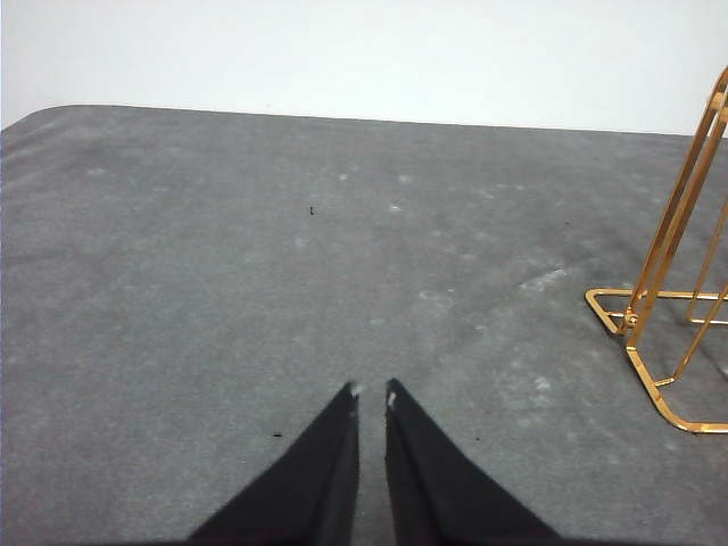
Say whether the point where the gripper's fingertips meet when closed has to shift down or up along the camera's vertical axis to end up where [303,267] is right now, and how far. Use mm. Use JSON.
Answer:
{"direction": "up", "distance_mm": 34}

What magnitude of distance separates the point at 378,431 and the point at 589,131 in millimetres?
618

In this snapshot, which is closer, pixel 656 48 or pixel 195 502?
pixel 195 502

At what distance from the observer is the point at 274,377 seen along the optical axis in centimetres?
29.0

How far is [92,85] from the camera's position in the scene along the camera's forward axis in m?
0.673

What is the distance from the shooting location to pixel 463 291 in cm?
37.4

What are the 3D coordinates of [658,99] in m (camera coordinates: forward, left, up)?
(0.718, -0.394, 0.241)

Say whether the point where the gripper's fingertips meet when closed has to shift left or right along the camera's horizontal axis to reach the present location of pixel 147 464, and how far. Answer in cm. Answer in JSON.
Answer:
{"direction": "left", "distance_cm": 10.5}

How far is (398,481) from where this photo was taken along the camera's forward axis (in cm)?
9.9

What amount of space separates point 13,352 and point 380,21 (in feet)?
1.787

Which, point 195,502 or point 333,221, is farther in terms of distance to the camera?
point 333,221

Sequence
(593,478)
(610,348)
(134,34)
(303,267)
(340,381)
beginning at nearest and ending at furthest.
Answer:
(593,478) < (340,381) < (610,348) < (303,267) < (134,34)

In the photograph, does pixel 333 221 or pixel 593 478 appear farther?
pixel 333 221

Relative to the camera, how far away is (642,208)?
20.39 inches

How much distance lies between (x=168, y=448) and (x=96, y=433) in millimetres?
38

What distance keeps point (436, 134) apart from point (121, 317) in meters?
0.470

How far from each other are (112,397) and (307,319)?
119 mm

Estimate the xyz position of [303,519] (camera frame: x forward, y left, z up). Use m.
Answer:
(0.071, 0.010, -0.034)

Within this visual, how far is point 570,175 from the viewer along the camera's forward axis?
58.0 centimetres

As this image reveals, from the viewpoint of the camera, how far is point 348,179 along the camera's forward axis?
1.754ft

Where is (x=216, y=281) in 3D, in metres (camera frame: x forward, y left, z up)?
(0.365, 0.110, -0.006)

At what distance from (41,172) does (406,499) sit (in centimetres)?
54.4

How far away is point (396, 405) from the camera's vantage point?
0.354 ft

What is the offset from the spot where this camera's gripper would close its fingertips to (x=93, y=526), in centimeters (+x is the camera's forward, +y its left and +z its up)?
(9.0, 11.6, -7.4)

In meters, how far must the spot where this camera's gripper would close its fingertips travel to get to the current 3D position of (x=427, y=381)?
0.177

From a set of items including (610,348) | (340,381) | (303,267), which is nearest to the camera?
(340,381)

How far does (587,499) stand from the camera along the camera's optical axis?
23.8 centimetres
